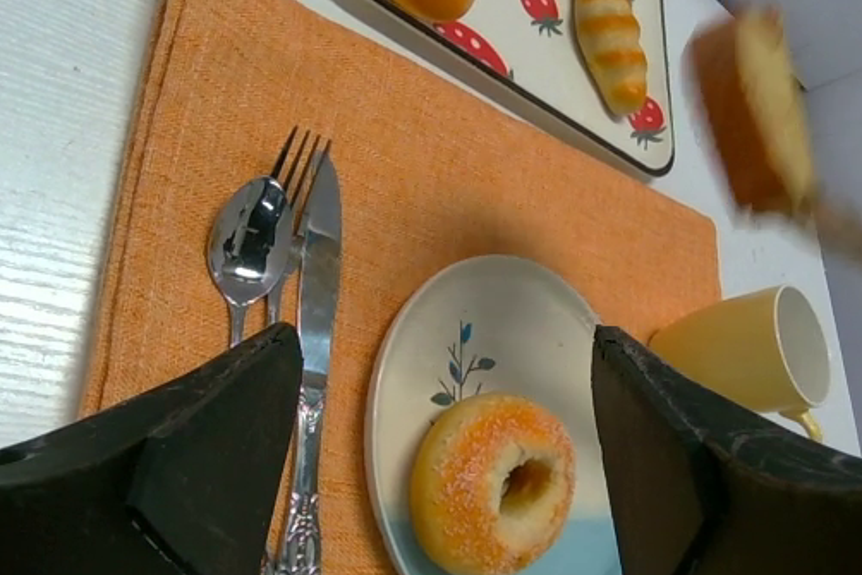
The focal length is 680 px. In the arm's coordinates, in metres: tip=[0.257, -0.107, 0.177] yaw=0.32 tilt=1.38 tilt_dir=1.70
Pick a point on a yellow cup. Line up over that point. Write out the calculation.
Yellow cup: pixel (752, 347)
Where the gripper would land: (169, 428)
Offset right in the picture ~ 0.310 m
Offset up in the picture ~ 0.077 m
Picture right, in the arm's axes = (cos(yaw), sin(yaw)) = (cos(0.32), sin(0.32)) = (0.949, 0.315)
Picture up, in the arm's axes = (-sin(yaw), cos(yaw)) = (-0.315, 0.949)
Move = offset right * picture right + offset up * picture up = 0.310 * (0.949, 0.315) + 0.077 * (-0.315, 0.949) = (0.270, 0.171) m
New position = tip + move = (0.257, -0.107) + (0.270, 0.171) = (0.527, 0.064) m
Distance to move = sqrt(0.270**2 + 0.171**2) = 0.320 m
Lined up already (within 0.02 m)? 0.320 >= 0.02, so no
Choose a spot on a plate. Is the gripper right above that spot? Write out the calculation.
Plate: pixel (502, 313)
Where the gripper would land: (169, 428)
Offset right in the picture ~ 0.167 m
Offset up in the picture ~ 0.085 m
Picture right, in the arm's axes = (cos(yaw), sin(yaw)) = (cos(0.32), sin(0.32)) = (0.949, 0.315)
Picture up, in the arm's axes = (-sin(yaw), cos(yaw)) = (-0.315, 0.949)
Move = offset right * picture right + offset up * picture up = 0.167 * (0.949, 0.315) + 0.085 * (-0.315, 0.949) = (0.132, 0.133) m
New position = tip + move = (0.257, -0.107) + (0.132, 0.133) = (0.389, 0.026) m
Distance to move = sqrt(0.132**2 + 0.133**2) = 0.187 m
Lined up (within 0.02 m)? 0.187 >= 0.02, so no
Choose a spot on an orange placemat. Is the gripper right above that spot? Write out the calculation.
Orange placemat: pixel (449, 181)
Where the gripper would land: (169, 428)
Offset right in the picture ~ 0.126 m
Offset up in the picture ~ 0.154 m
Picture right, in the arm's axes = (cos(yaw), sin(yaw)) = (cos(0.32), sin(0.32)) = (0.949, 0.315)
Picture up, in the arm's axes = (-sin(yaw), cos(yaw)) = (-0.315, 0.949)
Move = offset right * picture right + offset up * picture up = 0.126 * (0.949, 0.315) + 0.154 * (-0.315, 0.949) = (0.071, 0.186) m
New position = tip + move = (0.257, -0.107) + (0.071, 0.186) = (0.328, 0.079) m
Distance to move = sqrt(0.071**2 + 0.186**2) = 0.199 m
Lined up (within 0.02 m)? 0.199 >= 0.02, so no
